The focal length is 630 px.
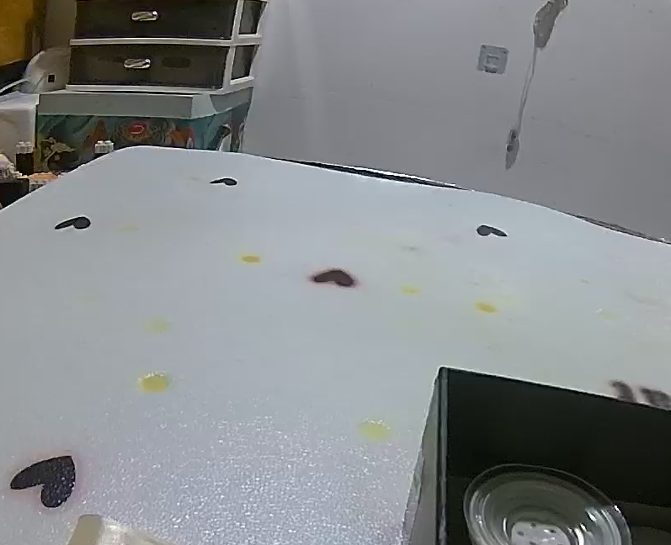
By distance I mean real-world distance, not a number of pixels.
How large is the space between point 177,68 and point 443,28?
51.2cm

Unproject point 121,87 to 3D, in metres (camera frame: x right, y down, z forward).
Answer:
(-0.390, -0.350, 1.070)

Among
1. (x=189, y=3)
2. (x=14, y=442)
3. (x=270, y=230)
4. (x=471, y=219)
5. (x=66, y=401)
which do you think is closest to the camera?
(x=14, y=442)

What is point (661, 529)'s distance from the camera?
202 mm

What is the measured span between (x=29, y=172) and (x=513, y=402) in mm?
1092

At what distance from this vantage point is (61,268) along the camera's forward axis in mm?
397

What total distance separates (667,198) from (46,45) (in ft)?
4.66

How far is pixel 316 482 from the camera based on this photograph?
23.9 cm

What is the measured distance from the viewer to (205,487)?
22.9cm

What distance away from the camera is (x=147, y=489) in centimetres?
22.5

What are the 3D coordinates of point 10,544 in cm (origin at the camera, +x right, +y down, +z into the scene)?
(-12.1, 8.8, 19.0)

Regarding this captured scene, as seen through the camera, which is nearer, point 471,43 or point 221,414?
point 221,414

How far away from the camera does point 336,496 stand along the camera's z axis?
9.14 inches

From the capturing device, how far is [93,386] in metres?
0.28

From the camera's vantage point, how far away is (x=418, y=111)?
126.1cm

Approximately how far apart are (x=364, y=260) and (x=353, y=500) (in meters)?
0.24

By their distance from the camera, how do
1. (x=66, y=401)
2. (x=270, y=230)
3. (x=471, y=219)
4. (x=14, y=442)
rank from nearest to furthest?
(x=14, y=442) → (x=66, y=401) → (x=270, y=230) → (x=471, y=219)

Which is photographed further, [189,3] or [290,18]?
[290,18]

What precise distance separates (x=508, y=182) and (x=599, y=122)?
23.1cm

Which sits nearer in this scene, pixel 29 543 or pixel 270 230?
pixel 29 543

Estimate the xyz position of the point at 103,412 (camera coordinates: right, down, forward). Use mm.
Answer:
(-105, 57, 265)

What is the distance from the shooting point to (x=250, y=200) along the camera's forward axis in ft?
1.80

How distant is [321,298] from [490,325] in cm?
10.6
